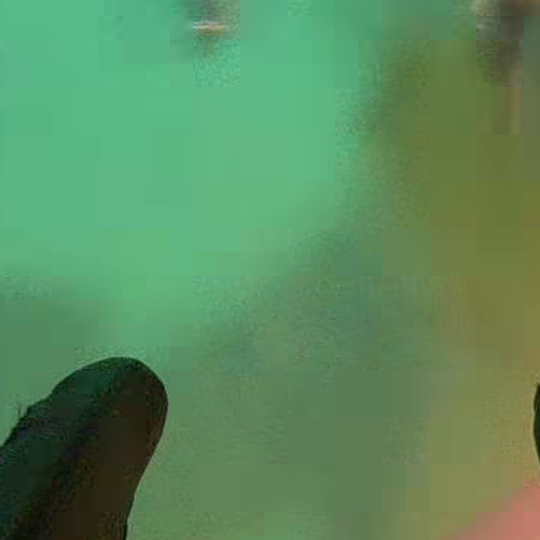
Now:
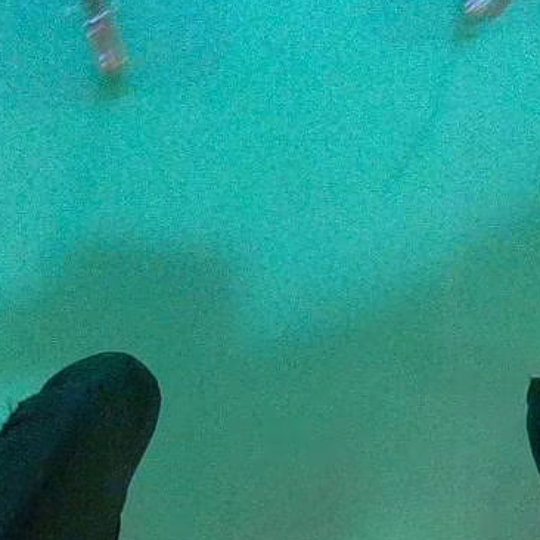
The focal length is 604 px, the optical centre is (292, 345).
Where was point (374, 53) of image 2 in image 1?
[122, 74]
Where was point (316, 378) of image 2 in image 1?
hidden
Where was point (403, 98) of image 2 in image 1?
[159, 108]
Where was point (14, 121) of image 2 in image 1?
out of view
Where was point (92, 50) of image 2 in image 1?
out of view
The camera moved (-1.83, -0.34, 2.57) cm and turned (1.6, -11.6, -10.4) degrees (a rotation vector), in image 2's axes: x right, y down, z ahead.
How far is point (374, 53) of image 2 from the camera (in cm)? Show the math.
In image 1: (122, 74)
Lens distortion: small
Without the rotation = (122, 74) rotated by (-1.6, 11.6, 10.4) degrees = (297, 87)
Parallax in x = 297 - 374 = -77 px
Pixels from centre = 297 - 292 = 5 px
Depth = (focal length × move right - pixels from centre × move ahead) / parallax = (604 × (-1.83) - 5 × 2.57) / (-77) = (-1105.32 - 12.85) / (-77) = -1118.17 / (-77) = 14.5 cm
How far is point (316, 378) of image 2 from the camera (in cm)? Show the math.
In image 1: hidden, so can't triangulate
Depth by eye ≈ 18.2 cm
